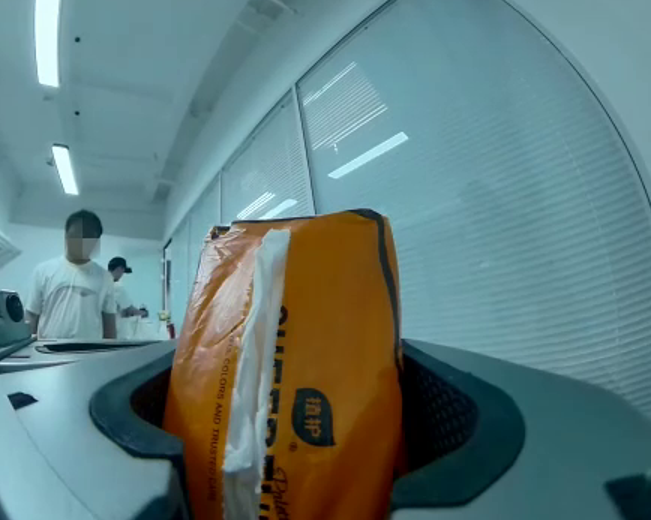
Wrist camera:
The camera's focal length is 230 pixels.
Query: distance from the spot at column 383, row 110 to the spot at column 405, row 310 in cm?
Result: Approx. 76.1 cm
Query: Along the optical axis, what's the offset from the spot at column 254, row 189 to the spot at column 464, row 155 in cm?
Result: Approx. -84.0 cm
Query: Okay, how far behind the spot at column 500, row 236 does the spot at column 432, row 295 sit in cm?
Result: Approx. 13.4 cm
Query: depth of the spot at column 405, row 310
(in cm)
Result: Approx. 74.0 cm
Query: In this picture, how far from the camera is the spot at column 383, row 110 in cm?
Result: Approx. 77.8 cm
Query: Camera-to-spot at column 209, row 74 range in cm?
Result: Approx. 177.6 cm
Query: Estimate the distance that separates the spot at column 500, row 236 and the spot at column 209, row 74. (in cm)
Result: Approx. 289.3 cm
